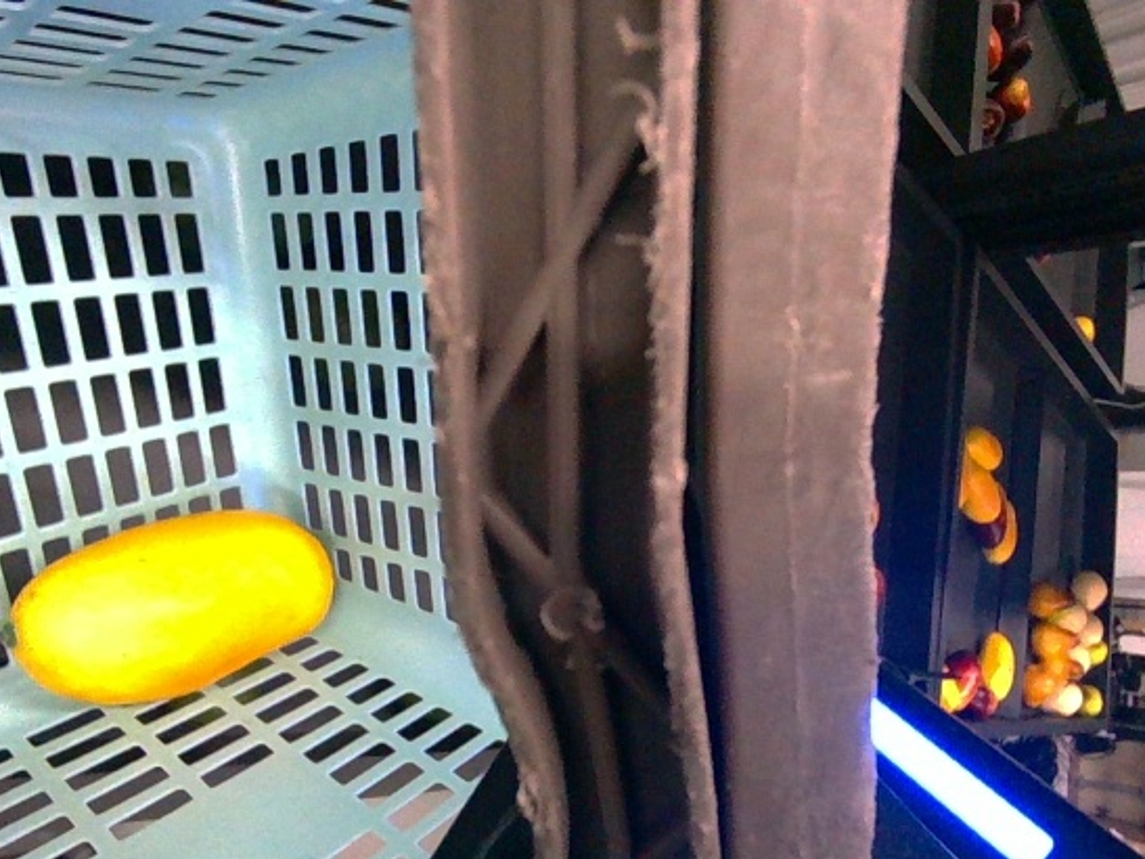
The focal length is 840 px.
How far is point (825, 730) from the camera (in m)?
0.07
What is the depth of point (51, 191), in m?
0.27
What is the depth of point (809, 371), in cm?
6.9
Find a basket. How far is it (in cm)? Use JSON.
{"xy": [174, 271], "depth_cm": 30.3}
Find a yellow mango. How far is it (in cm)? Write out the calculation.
Location: (160, 608)
Opposite edges: (144, 527), (198, 688)
Apparent size = √((198 − 144)² + (688 − 527)²) = 170 px
Actual size ≈ 5.9 cm
Depth = focal length × actual size ÷ apparent size = 840 × 5.9 ÷ 170 = 29.2 cm
